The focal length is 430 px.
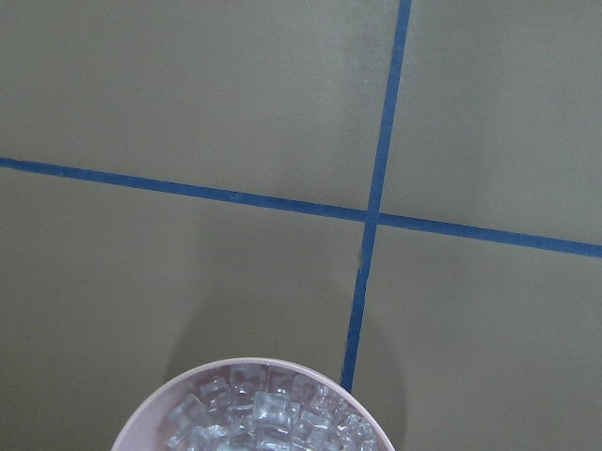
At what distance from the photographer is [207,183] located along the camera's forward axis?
1.288ft

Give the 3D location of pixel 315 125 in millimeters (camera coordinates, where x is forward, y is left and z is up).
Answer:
(387, -12, 88)

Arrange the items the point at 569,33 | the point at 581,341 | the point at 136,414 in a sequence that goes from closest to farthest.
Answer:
1. the point at 136,414
2. the point at 581,341
3. the point at 569,33

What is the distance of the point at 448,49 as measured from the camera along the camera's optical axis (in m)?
0.382

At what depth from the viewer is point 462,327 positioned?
0.360 meters

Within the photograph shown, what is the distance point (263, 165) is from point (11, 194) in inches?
9.55

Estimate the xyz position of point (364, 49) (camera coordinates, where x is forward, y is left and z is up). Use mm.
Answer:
(389, -56, 157)

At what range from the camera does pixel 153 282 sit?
1.277 feet

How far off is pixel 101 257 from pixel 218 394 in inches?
6.62

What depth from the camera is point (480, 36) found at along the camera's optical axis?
380 millimetres

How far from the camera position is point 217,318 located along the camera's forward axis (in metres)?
0.380

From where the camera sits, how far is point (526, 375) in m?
0.352

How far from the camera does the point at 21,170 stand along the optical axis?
0.412 meters

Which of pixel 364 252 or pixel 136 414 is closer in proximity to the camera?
pixel 136 414

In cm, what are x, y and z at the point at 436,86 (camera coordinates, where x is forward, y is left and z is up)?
(38.0, -11.8, 12.0)

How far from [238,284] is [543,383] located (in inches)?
10.38

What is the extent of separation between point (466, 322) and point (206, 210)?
9.54 inches

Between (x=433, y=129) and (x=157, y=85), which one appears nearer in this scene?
(x=433, y=129)

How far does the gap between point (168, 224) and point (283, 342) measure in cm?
14.7

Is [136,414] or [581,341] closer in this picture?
[136,414]

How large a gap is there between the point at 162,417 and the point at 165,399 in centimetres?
2.9

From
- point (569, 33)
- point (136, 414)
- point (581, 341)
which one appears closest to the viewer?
point (136, 414)

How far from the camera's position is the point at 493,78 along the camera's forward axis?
1.231 ft
